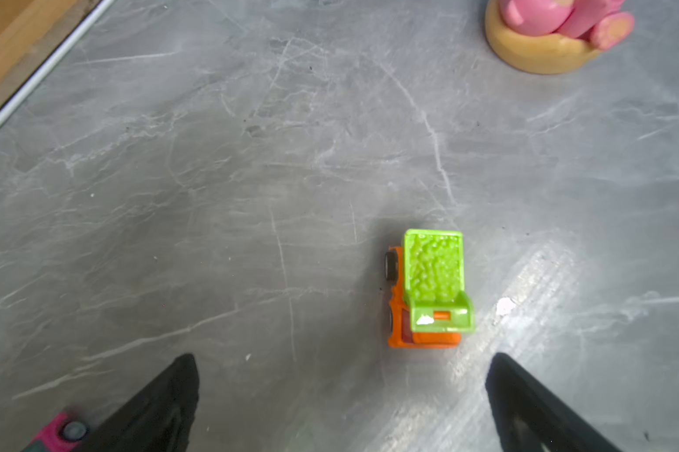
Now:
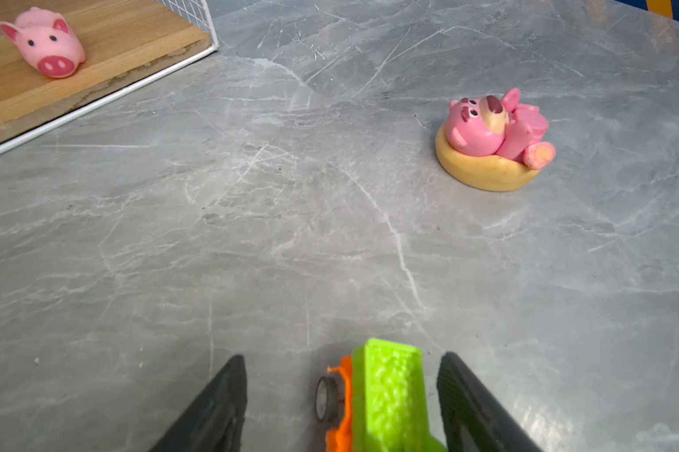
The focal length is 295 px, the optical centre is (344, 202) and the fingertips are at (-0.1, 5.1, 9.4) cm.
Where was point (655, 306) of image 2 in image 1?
out of view
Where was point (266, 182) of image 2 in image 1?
[299, 85]
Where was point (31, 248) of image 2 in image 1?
[113, 170]
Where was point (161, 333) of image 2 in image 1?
[238, 235]
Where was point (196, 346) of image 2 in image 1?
[267, 244]
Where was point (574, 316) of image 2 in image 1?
[602, 206]
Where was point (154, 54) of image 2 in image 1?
out of view
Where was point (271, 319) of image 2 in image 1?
[323, 220]
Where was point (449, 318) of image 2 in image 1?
[479, 212]
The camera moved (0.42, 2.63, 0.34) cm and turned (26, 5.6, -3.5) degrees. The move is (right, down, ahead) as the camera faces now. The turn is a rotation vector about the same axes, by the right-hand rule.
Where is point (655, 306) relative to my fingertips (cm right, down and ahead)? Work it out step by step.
In image 1: out of view, so can't triangulate
Depth ≈ 14.3 cm
Right of the camera ≈ 15.1 cm
Down from the camera ≈ 4.7 cm
Offset = (right, down, depth) − fingertips = (15.1, 4.7, 14.3) − (-0.1, 5.1, 9.4) = (15.2, -0.4, 4.9) cm
Between the fingers? no
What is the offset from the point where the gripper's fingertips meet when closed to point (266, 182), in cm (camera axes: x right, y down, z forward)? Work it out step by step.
In image 1: (299, 85)
Lens distortion: small, but non-square pixels can throw off triangulation
Depth ≈ 17.3 cm
Right of the camera = (x − centre x) × depth ÷ focal length = (266 − 344) × 17.3 ÷ 295 = -4.6 cm
Down from the camera = (y − centre y) × depth ÷ focal length = (182 − 202) × 17.3 ÷ 295 = -1.2 cm
Offset = (right, down, depth) − fingertips = (-4.6, -1.2, 17.3) − (-0.1, 5.1, 9.4) = (-4.5, -6.3, 7.9) cm
Between the fingers? no
